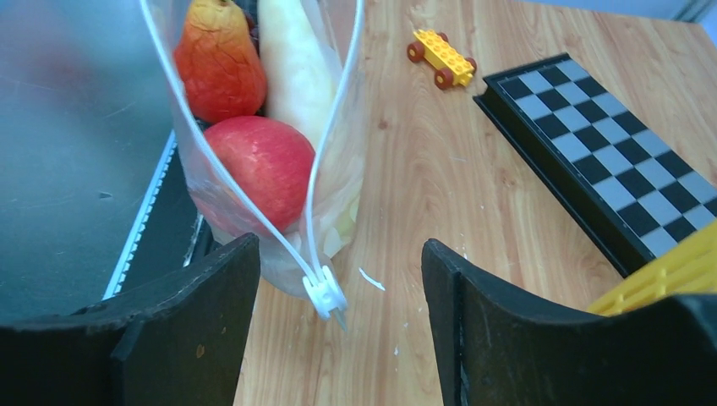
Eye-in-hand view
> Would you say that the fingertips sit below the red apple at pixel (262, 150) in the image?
yes
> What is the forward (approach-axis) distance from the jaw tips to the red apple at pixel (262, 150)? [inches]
around 2.2 in
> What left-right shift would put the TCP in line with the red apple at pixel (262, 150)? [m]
left: 0.042 m
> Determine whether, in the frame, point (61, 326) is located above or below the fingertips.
below
